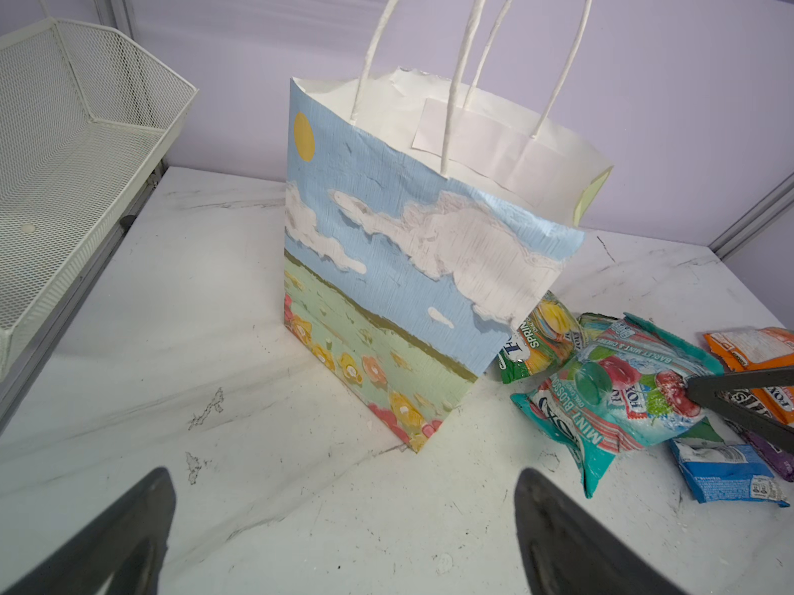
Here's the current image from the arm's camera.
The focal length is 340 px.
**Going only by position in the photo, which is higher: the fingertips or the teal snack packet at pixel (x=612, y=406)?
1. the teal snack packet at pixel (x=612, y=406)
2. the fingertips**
1

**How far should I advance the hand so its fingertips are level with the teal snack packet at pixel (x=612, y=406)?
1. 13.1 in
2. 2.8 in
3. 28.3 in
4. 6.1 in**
4

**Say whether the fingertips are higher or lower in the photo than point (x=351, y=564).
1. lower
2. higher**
2

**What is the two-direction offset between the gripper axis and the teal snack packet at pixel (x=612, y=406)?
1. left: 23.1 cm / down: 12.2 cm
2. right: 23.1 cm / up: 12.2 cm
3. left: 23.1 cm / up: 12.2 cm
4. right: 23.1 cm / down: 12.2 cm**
4

